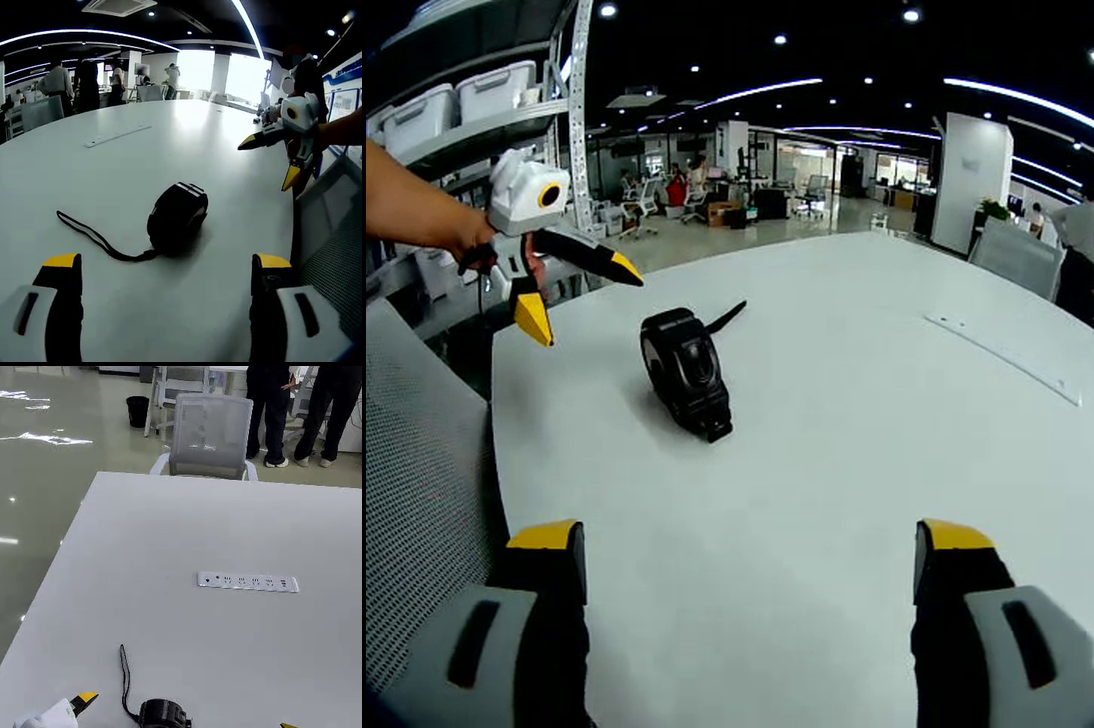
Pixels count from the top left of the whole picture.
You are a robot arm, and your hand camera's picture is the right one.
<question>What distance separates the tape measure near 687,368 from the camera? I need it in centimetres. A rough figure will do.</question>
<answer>24 centimetres</answer>
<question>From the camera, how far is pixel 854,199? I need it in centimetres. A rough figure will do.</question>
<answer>515 centimetres</answer>
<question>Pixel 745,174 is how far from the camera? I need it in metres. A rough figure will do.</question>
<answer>4.69 metres</answer>
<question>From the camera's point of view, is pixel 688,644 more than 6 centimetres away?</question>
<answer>yep</answer>
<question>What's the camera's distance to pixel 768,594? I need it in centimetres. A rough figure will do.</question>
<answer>15 centimetres</answer>
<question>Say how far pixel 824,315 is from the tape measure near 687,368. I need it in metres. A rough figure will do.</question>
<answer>0.27 metres</answer>
